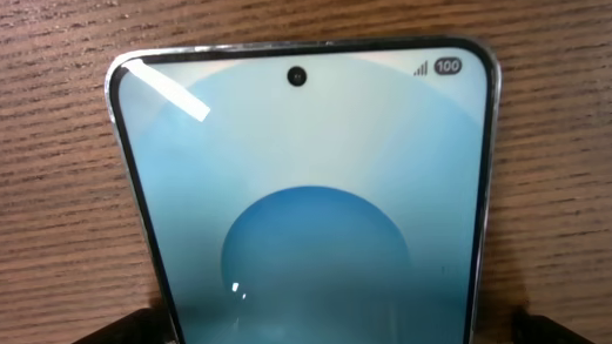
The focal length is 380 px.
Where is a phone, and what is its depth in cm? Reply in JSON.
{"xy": [308, 147], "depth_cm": 7.7}
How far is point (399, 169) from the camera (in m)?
0.079
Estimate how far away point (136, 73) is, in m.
0.072
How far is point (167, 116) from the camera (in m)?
0.074
